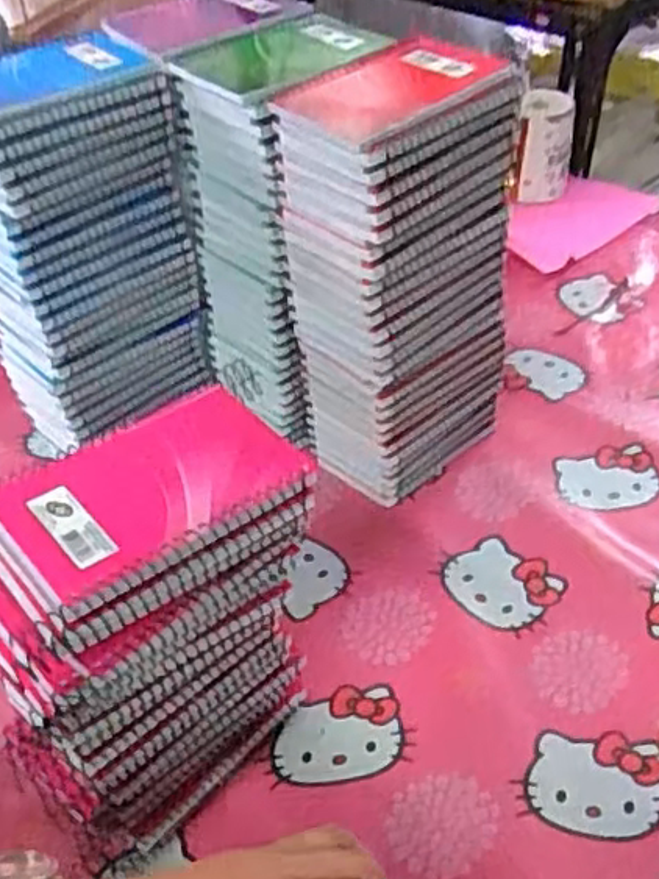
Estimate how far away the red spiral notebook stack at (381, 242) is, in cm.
66.5
